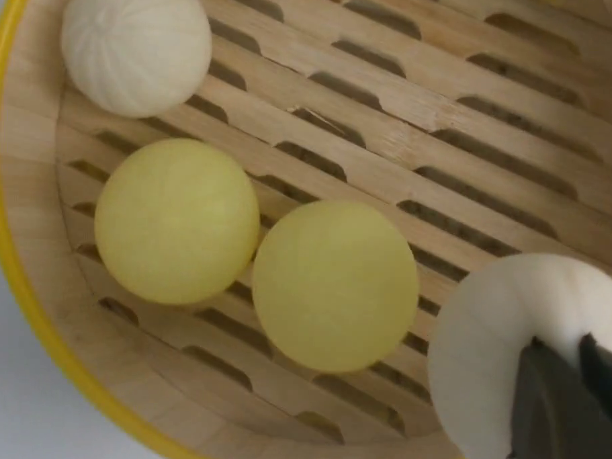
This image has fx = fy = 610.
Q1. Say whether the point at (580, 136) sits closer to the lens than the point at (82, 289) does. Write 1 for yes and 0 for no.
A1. 1

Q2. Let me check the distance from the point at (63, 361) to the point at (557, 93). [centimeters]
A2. Approximately 18.7 centimeters

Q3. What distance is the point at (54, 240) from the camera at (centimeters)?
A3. Approximately 23.2 centimeters

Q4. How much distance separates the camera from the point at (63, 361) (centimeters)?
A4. Approximately 20.2 centimeters

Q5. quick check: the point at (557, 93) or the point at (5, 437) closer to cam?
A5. The point at (557, 93)

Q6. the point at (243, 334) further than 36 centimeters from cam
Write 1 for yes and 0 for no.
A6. 0

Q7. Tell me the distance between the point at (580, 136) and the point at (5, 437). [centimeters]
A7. Approximately 27.6 centimeters

